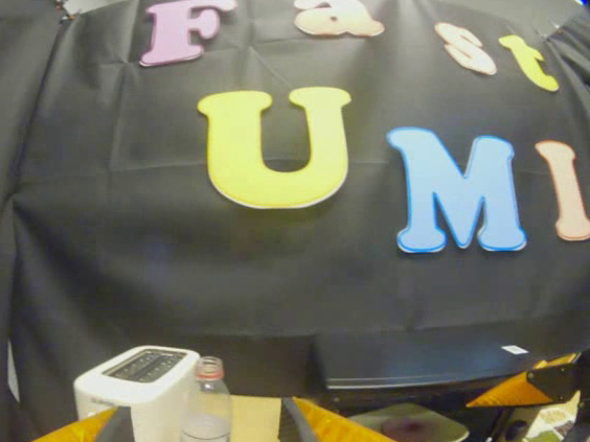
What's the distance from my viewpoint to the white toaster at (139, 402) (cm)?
About 31.1 centimetres

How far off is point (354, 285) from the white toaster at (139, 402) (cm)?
About 48.5 centimetres

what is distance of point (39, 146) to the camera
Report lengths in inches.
About 27.7 inches

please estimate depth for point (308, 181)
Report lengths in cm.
About 71.4 centimetres

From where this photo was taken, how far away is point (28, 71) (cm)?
About 68.8 centimetres

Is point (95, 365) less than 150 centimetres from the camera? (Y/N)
Y

